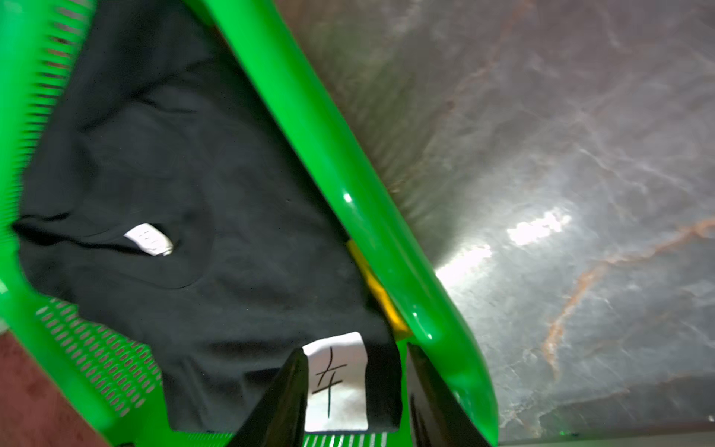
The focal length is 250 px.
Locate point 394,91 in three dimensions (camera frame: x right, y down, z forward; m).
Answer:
(0.024, -0.070, 0.146)

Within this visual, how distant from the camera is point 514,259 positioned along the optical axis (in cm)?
15.5

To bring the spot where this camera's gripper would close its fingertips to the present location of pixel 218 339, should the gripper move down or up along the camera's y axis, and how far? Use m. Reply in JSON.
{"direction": "down", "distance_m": 0.033}

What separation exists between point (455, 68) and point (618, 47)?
2.65 inches

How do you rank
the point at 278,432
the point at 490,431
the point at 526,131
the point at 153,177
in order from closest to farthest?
1. the point at 278,432
2. the point at 490,431
3. the point at 526,131
4. the point at 153,177

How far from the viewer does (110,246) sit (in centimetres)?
19.4

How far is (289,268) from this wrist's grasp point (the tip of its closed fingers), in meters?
0.065

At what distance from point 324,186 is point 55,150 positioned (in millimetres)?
200

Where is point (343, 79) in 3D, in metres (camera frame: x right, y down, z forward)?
(-0.006, -0.080, 0.154)

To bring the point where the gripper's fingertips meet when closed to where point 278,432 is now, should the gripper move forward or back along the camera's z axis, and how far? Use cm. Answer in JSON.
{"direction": "back", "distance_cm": 3.3}

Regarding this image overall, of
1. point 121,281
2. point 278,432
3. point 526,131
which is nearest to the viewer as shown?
point 278,432

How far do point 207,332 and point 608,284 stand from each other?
0.263m

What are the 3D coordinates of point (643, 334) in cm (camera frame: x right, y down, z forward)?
(16.7, 6.1, 14.3)

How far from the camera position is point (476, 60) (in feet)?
0.422

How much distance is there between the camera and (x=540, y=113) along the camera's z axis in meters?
0.127

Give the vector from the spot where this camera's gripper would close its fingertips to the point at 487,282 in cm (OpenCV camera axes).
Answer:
(8.8, -1.2, 7.0)

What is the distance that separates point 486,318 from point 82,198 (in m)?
0.292

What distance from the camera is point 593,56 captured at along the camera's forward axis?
0.114 m

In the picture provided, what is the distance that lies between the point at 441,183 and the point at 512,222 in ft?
0.152

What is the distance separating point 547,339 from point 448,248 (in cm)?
8.5

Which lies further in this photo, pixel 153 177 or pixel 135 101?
pixel 153 177

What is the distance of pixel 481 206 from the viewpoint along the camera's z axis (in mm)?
151

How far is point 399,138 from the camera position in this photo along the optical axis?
154 mm

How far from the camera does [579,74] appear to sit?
117 millimetres

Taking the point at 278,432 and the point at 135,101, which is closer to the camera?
the point at 278,432

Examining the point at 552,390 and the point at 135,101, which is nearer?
the point at 135,101

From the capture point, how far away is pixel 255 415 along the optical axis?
0.064 metres
